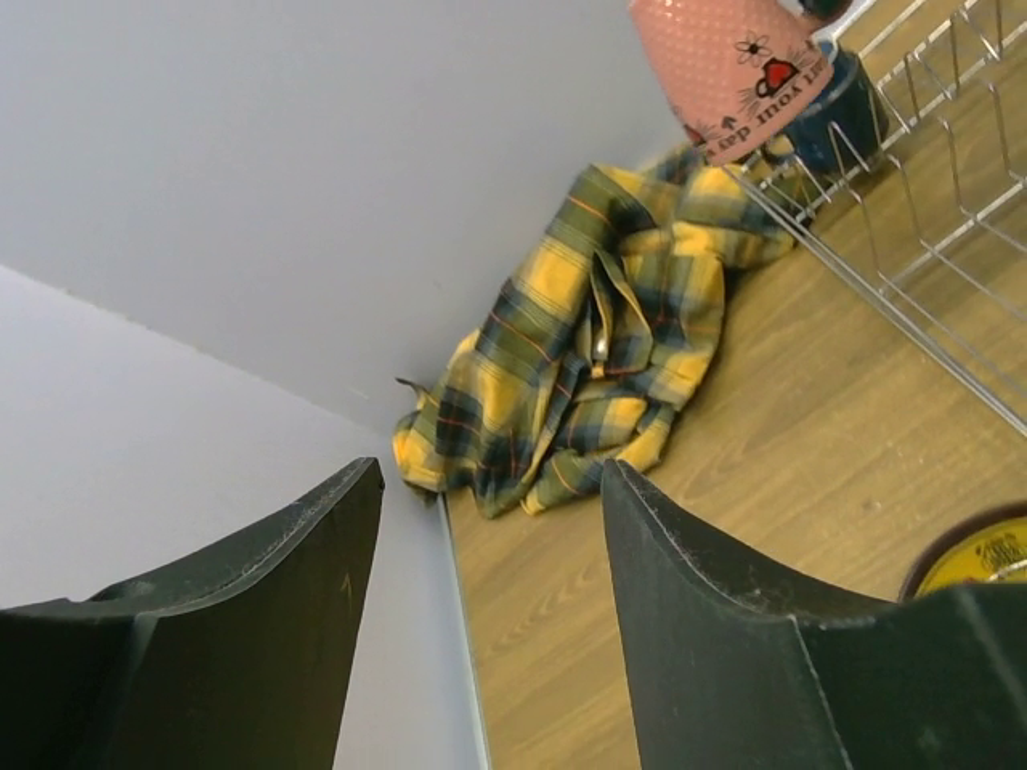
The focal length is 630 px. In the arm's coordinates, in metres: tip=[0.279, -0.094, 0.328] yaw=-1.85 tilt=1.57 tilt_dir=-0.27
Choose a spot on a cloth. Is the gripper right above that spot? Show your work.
Cloth: at (594, 345)
Going straight down, the gripper lands at: (931, 705)
Error right in the picture ≈ -0.151 m
Error up in the picture ≈ 0.325 m
Picture right, in the arm's axes = (cos(yaw), sin(yaw)) = (cos(-1.85), sin(-1.85)) = (-0.276, -0.961)
Picture up, in the arm's axes = (-sin(yaw), cos(yaw)) = (0.961, -0.276)
Move = error right × picture right + error up × picture up = -0.151 × (-0.276, -0.961) + 0.325 × (0.961, -0.276) = (0.354, 0.055) m
Goal = tip + move = (0.279, -0.094) + (0.354, 0.055) = (0.633, -0.039) m
Distance to move = √(0.354² + 0.055²) = 0.358 m
Lined up (within 0.02 m)? 0.358 ≥ 0.02, so no
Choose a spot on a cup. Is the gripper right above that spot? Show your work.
Cup: at (846, 111)
Going straight down, the gripper lands at: (931, 705)
Error right in the picture ≈ 0.111 m, after correcting for the viewing angle (in raw pixels, the point is left of the landing spot)
Error up in the picture ≈ 0.359 m
Picture right, in the arm's axes = (cos(yaw), sin(yaw)) = (cos(-1.85), sin(-1.85)) = (-0.276, -0.961)
Picture up, in the arm's axes = (-sin(yaw), cos(yaw)) = (0.961, -0.276)
Move = error right × picture right + error up × picture up = 0.111 × (-0.276, -0.961) + 0.359 × (0.961, -0.276) = (0.314, -0.206) m
Goal = tip + move = (0.279, -0.094) + (0.314, -0.206) = (0.593, -0.300) m
Distance to move = √(0.314² + (-0.206)²) = 0.376 m
Lined up (within 0.02 m)? 0.376 ≥ 0.02, so no
